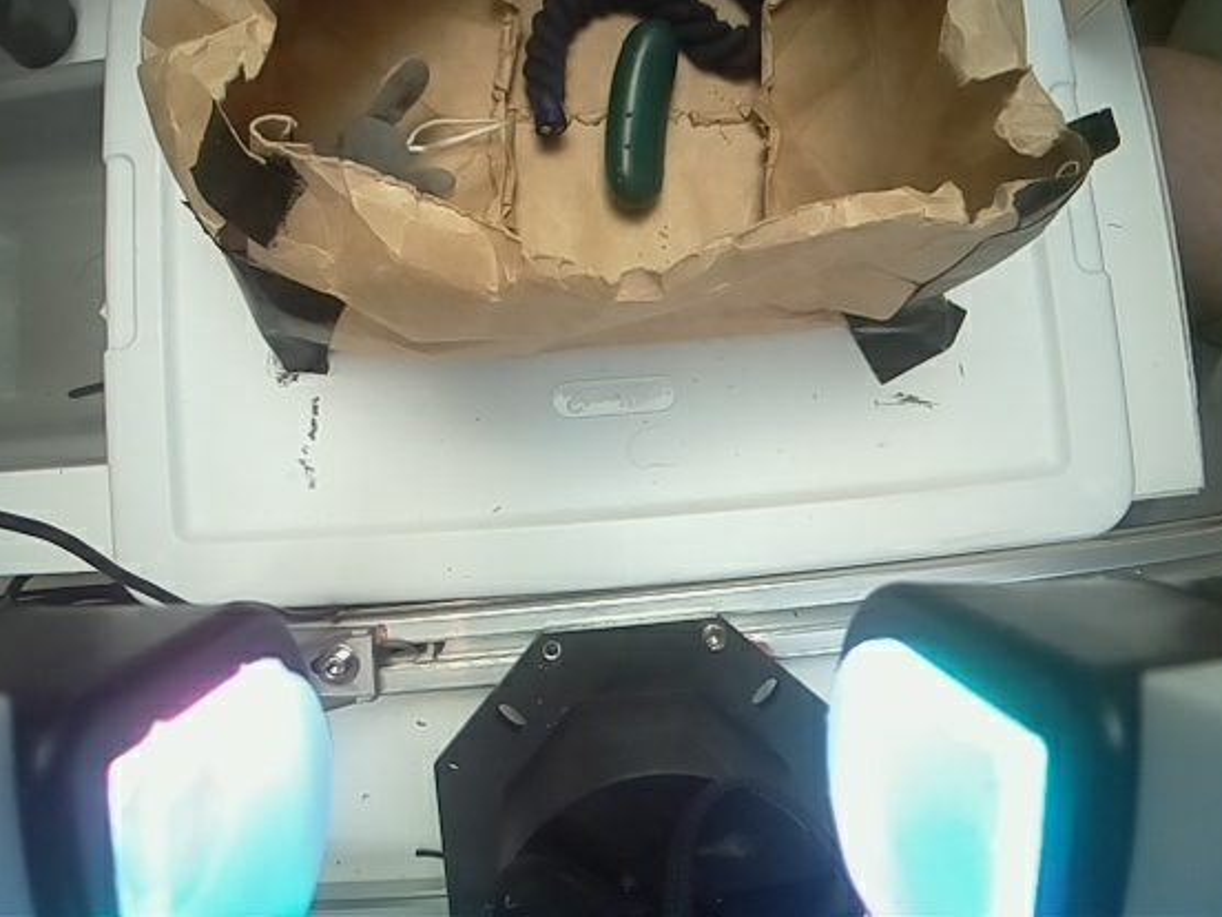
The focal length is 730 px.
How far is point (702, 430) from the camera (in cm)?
28.9
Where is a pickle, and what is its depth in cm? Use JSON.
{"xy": [640, 111], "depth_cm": 27.7}
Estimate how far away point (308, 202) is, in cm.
17.2
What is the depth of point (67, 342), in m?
0.312
